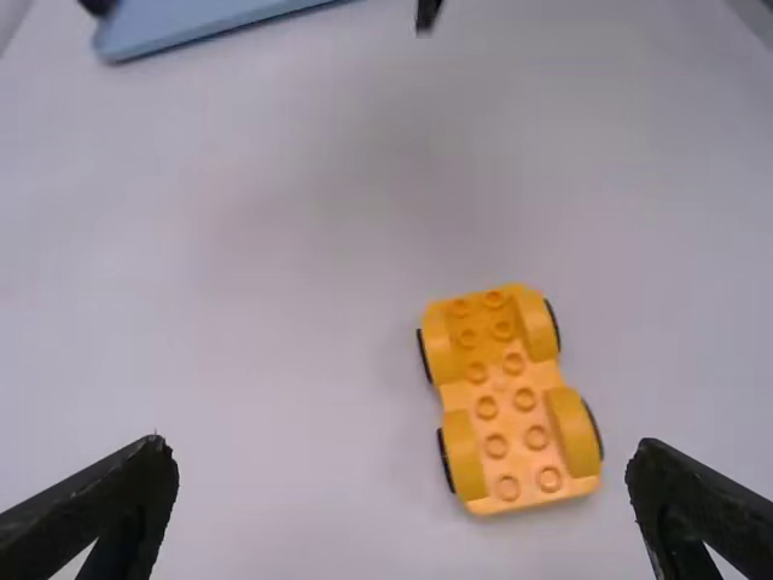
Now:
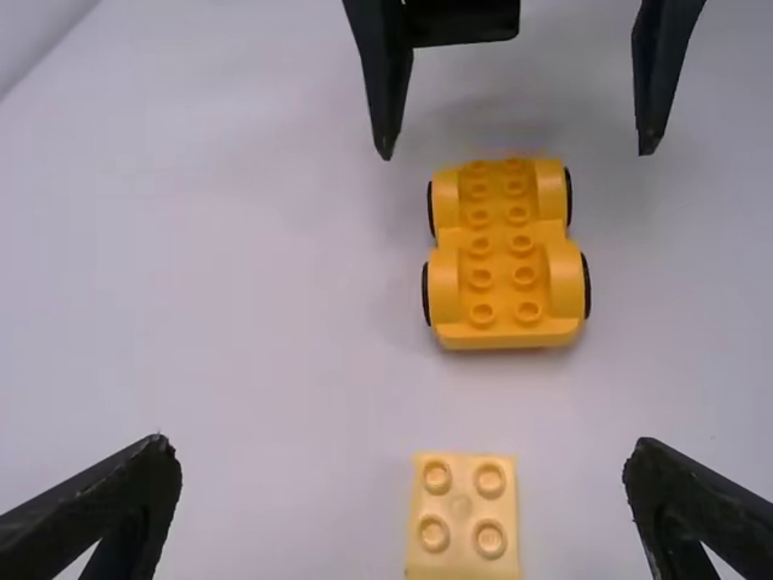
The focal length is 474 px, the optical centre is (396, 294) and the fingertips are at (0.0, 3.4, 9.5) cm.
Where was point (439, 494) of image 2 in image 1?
out of view
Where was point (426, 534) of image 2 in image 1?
out of view
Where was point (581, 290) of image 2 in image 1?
[593, 445]
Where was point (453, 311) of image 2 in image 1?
[479, 485]
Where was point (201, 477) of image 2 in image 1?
out of view
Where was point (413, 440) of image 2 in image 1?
out of view
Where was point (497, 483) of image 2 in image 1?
out of view
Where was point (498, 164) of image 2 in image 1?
[480, 302]
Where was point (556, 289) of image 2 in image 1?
[570, 447]
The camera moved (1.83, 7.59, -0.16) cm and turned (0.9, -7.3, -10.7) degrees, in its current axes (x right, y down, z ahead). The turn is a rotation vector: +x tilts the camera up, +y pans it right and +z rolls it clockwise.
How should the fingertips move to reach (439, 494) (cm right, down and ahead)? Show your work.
In image 1: out of view, so can't triangulate
Depth ~ 14.1 cm
Right of the camera = (x - centre x) * depth / focal length = (439 - 396) * 14.1 / 474 = 1.3 cm
Down from the camera = (y - centre y) * depth / focal length = (494 - 294) * 14.1 / 474 = 5.9 cm
From the fingertips = (right, down, depth) - fingertips = (1.3, 5.9, 14.1) - (0.0, 3.4, 9.5) = (1.3, 2.5, 4.6) cm
Between the fingers? no
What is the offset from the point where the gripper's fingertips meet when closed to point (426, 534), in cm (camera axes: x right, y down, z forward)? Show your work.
In image 1: out of view, so can't triangulate
Depth ~ 13.5 cm
Right of the camera = (x - centre x) * depth / focal length = (426 - 396) * 13.5 / 474 = 0.9 cm
Down from the camera = (y - centre y) * depth / focal length = (534 - 294) * 13.5 / 474 = 6.8 cm
From the fingertips = (right, down, depth) - fingertips = (0.9, 6.8, 13.5) - (0.0, 3.4, 9.5) = (0.9, 3.4, 4.0) cm
Between the fingers? no
